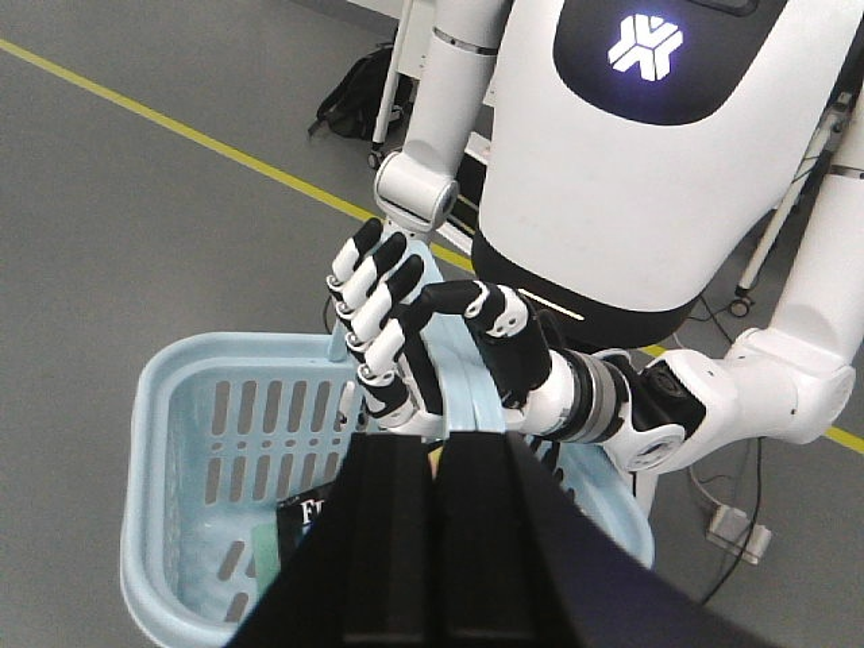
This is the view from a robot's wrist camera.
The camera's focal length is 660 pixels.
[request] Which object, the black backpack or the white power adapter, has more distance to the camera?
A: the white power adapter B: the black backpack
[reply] B: the black backpack
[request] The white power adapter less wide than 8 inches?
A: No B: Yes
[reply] B: Yes
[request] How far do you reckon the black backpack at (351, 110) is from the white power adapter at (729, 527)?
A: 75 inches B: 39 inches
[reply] A: 75 inches
